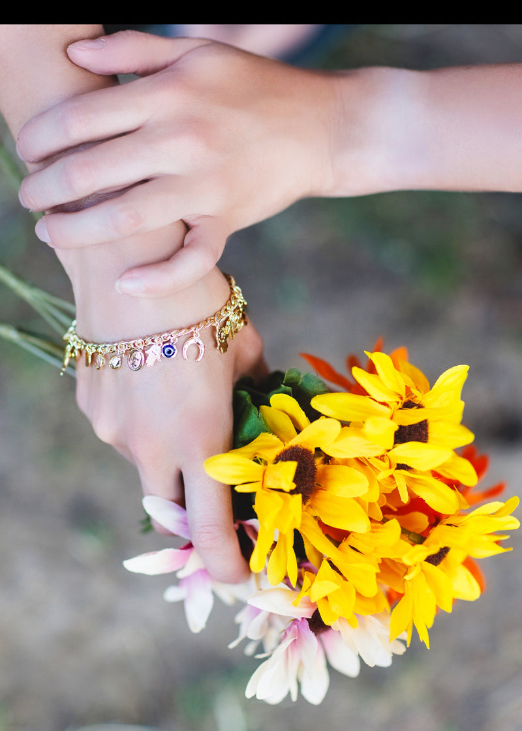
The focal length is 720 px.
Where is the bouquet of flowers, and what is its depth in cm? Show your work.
Location: (344, 519)
Opposite edges: (247, 694), (455, 367)
Apparent size = √((455 - 247)² + (694 - 367)²) = 388 px
Actual size ≈ 20.1 cm
Depth = focal length × actual size / apparent size = 720 × 20.1 / 388 = 37.3 cm
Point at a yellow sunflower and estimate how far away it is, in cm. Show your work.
Location: (291, 483)
Opposite edges: (284, 394), (293, 584)
Apparent size = √((293 - 284)² + (584 - 394)²) = 190 px
Actual size ≈ 9.5 cm
Depth = focal length × actual size / apparent size = 720 × 9.5 / 190 = 36.0 cm
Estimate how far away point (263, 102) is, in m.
0.448
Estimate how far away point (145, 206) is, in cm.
39.8
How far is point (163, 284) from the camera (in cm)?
40.0
